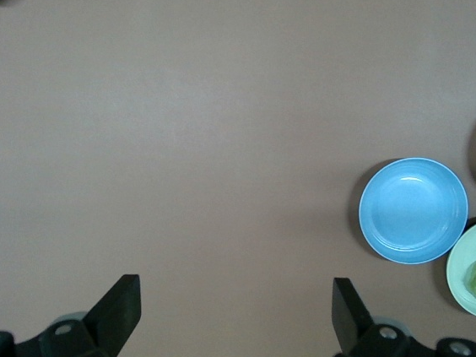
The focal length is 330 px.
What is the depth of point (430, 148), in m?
0.606
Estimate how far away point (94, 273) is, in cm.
65.0
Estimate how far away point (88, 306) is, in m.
0.658
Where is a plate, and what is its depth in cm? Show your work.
Pixel: (413, 213)
Edges: (359, 210), (467, 210)
Span in the image = 467 - 359 = 108 px
Actual span ≈ 19.5 cm
Depth = focal length · actual span / span in the image = 330 · 19.5 / 108 = 59.6 cm
